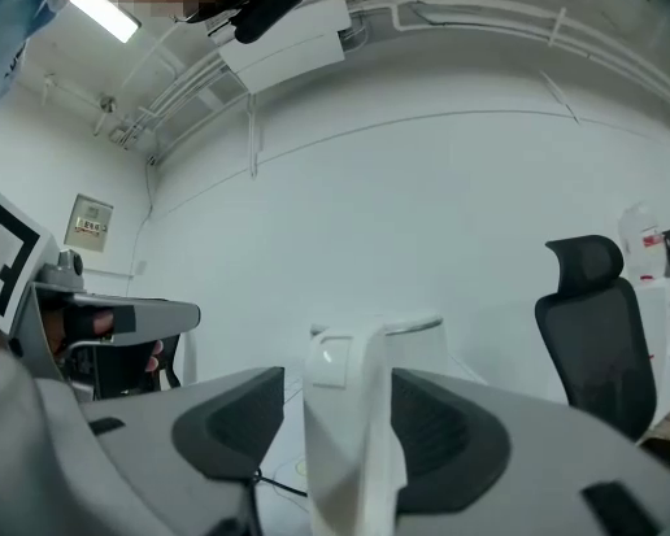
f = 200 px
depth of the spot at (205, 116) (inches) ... 58
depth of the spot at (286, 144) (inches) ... 47
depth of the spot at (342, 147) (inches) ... 41
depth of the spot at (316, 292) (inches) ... 39
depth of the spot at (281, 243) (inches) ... 43
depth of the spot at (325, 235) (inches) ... 40
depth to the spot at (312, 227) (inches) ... 41
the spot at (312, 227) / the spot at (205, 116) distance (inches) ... 73
